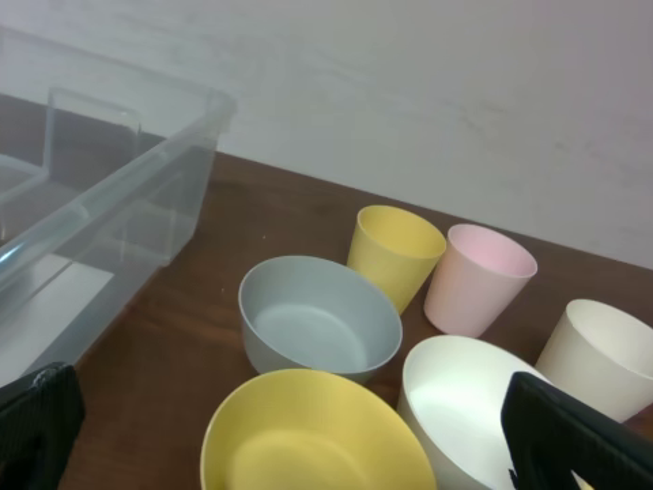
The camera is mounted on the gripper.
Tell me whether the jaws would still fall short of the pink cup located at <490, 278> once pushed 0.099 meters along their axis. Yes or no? yes
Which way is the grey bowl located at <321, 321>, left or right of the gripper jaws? right
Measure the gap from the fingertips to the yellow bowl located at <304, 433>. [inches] 7.6
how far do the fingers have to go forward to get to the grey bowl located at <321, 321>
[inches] 9.2
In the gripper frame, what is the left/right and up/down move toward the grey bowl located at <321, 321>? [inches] right: 1.1, then down: 5.5
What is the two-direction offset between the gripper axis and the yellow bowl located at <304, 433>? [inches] right: 0.4, then down: 5.8
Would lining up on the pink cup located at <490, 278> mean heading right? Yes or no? yes
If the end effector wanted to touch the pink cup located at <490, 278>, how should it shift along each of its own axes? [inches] right: 6.2, then down: 3.8, then forward: 9.0
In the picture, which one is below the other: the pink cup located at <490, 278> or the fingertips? the fingertips
